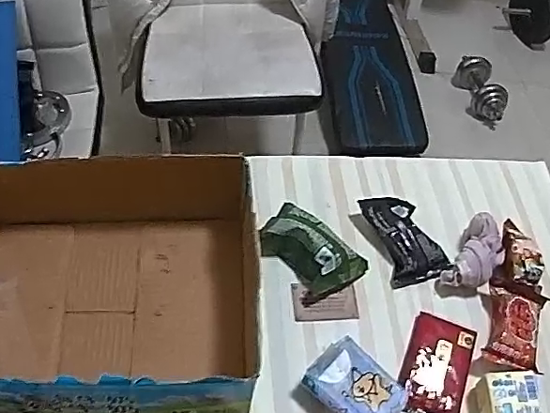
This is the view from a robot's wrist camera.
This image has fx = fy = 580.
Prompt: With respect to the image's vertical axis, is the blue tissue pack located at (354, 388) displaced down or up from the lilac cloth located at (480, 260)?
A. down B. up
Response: A.

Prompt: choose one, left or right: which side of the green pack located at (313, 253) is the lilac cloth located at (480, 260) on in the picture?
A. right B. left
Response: A.

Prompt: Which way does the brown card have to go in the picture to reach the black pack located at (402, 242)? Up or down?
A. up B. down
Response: A.

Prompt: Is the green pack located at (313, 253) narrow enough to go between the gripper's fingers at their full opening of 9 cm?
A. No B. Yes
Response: B.

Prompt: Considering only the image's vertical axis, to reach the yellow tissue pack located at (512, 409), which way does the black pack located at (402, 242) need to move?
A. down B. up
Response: A.

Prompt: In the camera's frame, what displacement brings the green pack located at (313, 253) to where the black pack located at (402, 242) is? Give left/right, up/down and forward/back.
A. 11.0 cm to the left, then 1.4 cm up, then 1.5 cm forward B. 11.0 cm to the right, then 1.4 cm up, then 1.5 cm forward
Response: B.

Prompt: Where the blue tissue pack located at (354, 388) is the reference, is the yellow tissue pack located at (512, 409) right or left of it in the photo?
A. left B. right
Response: B.

